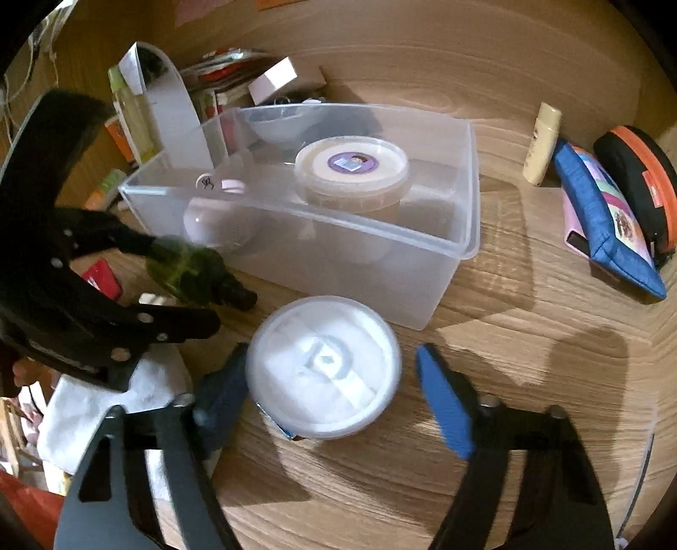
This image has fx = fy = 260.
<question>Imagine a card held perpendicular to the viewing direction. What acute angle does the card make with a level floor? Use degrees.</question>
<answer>38</answer>
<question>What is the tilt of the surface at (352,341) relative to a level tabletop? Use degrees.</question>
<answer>4</answer>
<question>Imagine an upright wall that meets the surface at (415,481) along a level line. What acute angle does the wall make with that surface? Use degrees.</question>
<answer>90</answer>
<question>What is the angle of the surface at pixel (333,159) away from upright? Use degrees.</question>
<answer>84</answer>
